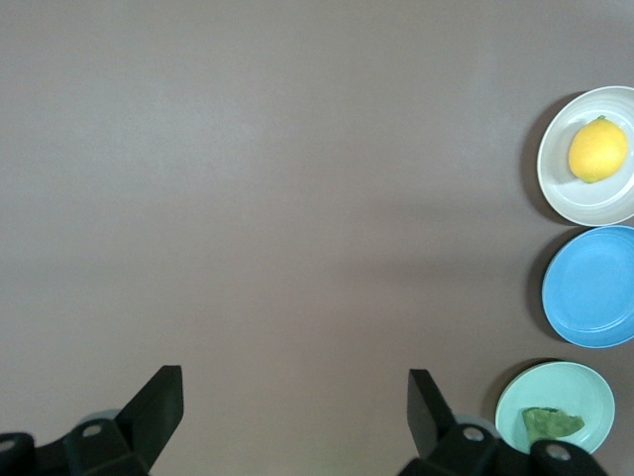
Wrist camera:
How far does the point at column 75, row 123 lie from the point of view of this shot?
541 millimeters
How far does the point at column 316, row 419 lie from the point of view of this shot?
641 millimeters
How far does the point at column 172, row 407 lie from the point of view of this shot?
143 millimeters
